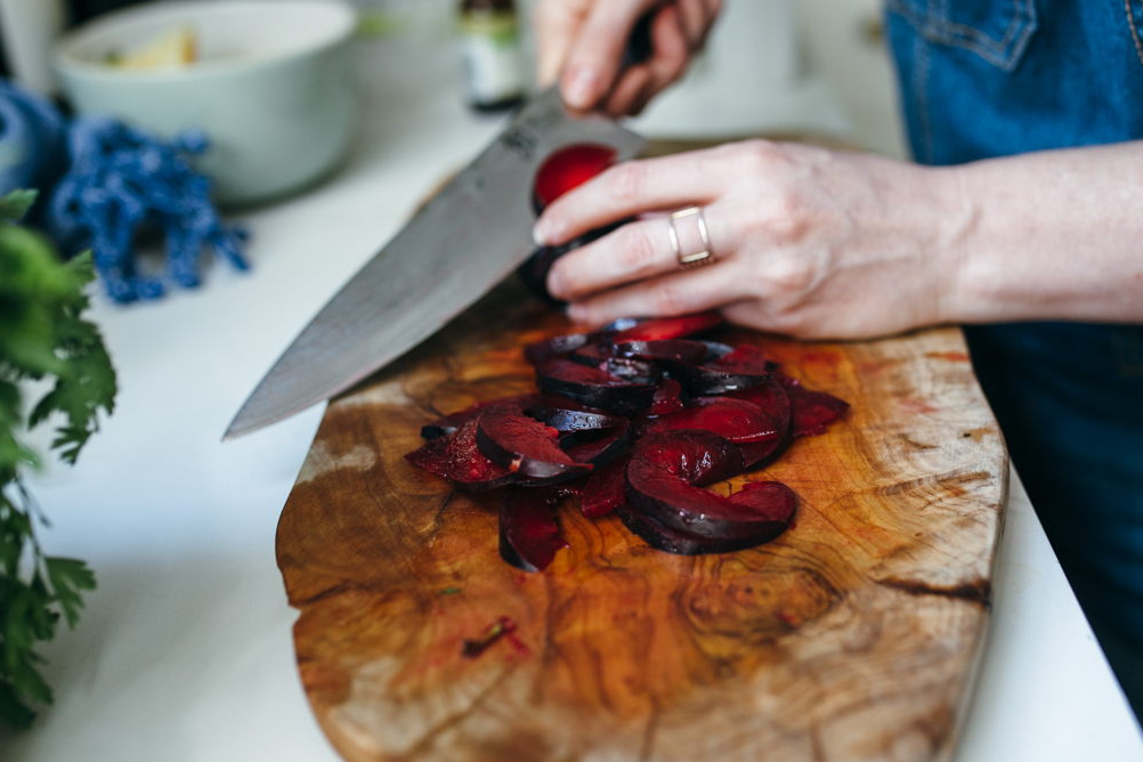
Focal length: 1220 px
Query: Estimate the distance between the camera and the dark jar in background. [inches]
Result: 31.4
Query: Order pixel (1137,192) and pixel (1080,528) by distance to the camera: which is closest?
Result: pixel (1137,192)
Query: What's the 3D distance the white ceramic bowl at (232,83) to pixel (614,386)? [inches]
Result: 11.9
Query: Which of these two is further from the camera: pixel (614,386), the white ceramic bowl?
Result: white ceramic bowl
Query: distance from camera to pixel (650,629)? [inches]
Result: 15.4
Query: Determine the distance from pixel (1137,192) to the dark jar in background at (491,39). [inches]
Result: 18.1
